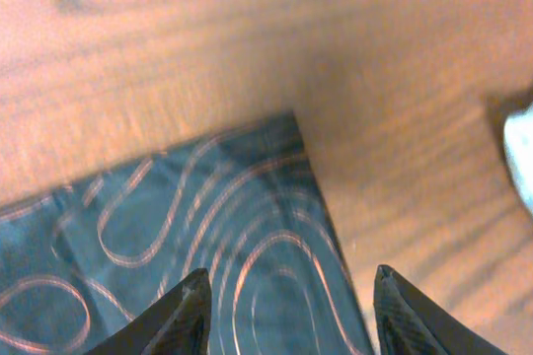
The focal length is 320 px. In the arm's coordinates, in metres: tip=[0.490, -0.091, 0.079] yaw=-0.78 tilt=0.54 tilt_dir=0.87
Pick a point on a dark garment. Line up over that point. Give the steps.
Dark garment: pixel (210, 206)
Going straight down, the gripper lands at: (298, 255)
Error right in the picture: about -0.051 m
Error up in the picture: about 0.027 m
Picture right, in the arm's axes = (cos(yaw), sin(yaw)) = (cos(-0.78), sin(-0.78)) = (0.711, -0.703)
Picture up, in the arm's axes = (-sin(yaw), cos(yaw)) = (0.703, 0.711)
Move = error right * picture right + error up * picture up = -0.051 * (0.711, -0.703) + 0.027 * (0.703, 0.711) = (-0.017, 0.055) m
Goal = tip + move = (0.490, -0.091) + (-0.017, 0.055) = (0.473, -0.036) m
Length of the move = sqrt((-0.017)^2 + 0.055^2) = 0.058 m
Already lined up (within 0.02 m)? 0.058 >= 0.02, so no
